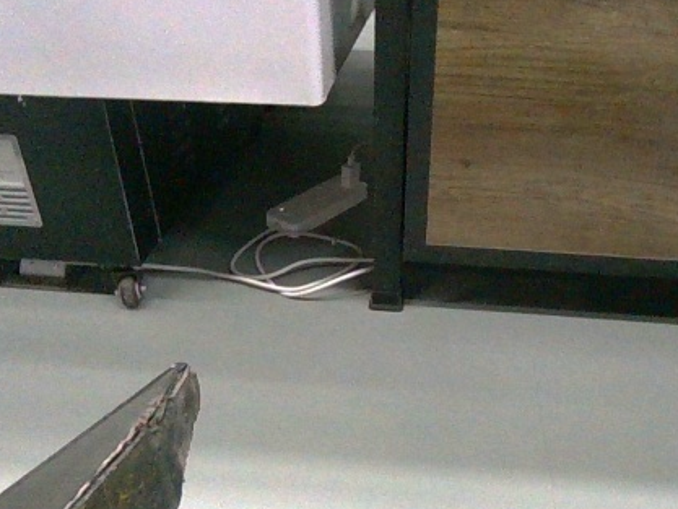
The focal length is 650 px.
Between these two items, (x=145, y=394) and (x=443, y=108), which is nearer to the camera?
(x=145, y=394)

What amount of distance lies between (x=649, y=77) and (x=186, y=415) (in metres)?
0.801

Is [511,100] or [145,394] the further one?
[511,100]

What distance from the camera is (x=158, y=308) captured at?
1.034 metres

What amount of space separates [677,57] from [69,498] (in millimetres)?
831

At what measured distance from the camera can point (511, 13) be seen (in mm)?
742

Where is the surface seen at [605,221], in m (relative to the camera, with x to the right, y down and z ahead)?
(0.366, -0.045, 0.860)

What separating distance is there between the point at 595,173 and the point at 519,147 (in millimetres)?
108

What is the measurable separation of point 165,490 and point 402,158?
793 mm

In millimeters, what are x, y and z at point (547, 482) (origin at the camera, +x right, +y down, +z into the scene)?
(242, 264, 731)

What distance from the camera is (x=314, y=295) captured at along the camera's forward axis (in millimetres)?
1036

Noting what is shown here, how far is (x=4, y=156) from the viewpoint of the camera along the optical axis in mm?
949

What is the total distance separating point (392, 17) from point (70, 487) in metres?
0.759

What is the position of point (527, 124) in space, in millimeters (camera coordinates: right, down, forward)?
(241, -166, 808)

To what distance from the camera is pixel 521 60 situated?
768mm

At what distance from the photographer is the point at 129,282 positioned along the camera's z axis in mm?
1001

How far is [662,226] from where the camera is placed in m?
0.849

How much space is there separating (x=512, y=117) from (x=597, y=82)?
0.361ft

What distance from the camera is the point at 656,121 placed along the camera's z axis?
0.776 m

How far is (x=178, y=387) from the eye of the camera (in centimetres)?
9.4

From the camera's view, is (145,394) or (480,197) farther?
(480,197)
